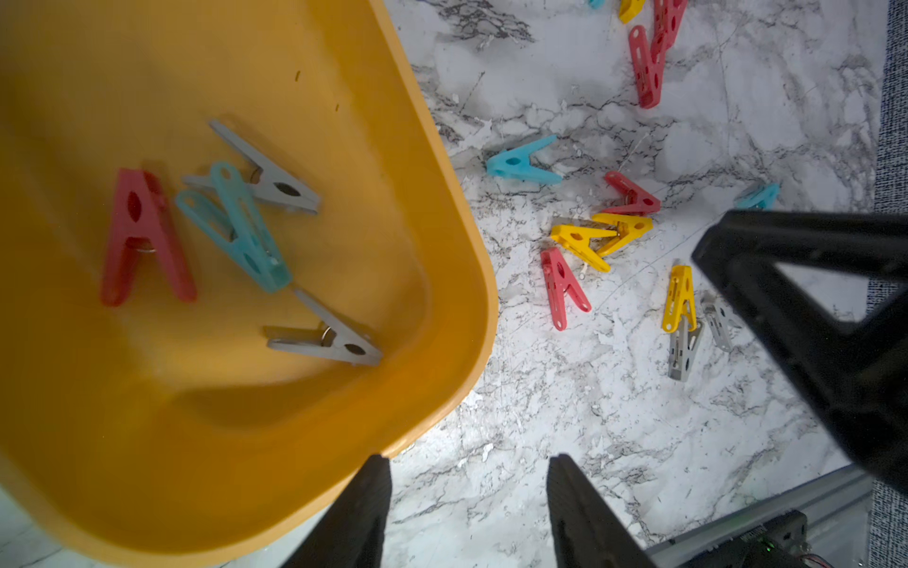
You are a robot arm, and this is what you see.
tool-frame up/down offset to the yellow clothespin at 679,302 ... down 1.6 inches
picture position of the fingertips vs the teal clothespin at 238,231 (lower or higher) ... lower
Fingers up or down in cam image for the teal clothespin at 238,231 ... up
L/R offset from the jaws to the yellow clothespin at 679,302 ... right 7.1 inches
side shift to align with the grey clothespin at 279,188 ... left 3.5 inches
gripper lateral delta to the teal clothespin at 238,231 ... left 4.0 inches
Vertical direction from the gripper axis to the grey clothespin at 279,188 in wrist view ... up
